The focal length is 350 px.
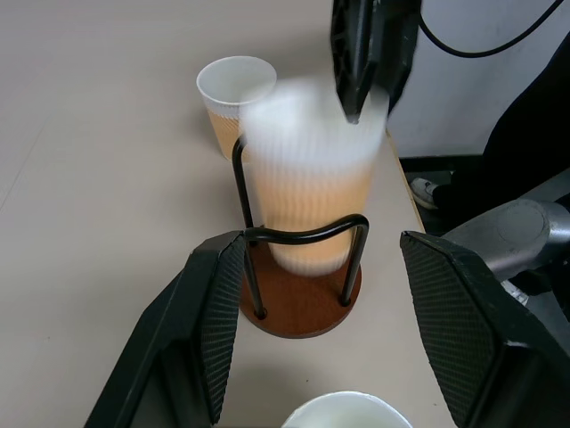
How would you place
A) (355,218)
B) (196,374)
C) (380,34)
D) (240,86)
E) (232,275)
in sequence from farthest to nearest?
(240,86)
(355,218)
(380,34)
(232,275)
(196,374)

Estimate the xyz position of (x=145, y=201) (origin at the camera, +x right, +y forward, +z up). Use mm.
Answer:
(-136, 339, 14)

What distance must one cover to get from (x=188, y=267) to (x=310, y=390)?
204 mm

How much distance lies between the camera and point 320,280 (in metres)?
0.28

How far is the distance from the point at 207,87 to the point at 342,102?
20.1 cm

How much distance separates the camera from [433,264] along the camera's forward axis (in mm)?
83

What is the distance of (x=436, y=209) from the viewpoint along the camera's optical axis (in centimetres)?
110.9

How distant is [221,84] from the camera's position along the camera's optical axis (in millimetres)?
339

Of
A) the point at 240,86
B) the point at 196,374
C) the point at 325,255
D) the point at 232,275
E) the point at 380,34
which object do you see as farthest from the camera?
the point at 240,86

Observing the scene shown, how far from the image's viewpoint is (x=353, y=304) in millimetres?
271

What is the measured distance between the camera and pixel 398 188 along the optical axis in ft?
1.15

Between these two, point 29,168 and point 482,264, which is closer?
point 482,264

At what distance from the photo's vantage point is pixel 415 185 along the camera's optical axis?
1129 mm

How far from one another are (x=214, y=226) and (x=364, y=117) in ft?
0.64

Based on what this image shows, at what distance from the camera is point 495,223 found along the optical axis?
1.334ft

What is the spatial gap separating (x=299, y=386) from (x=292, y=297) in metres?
0.06

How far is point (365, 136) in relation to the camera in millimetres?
159

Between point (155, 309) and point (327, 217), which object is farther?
point (327, 217)

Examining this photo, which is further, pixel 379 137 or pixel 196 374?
pixel 379 137

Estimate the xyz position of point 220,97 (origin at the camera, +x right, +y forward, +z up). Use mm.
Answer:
(-64, 344, 116)

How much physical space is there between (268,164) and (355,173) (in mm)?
42

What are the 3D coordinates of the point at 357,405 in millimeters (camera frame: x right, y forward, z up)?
(32, 157, -86)

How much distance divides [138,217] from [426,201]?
3.219 ft
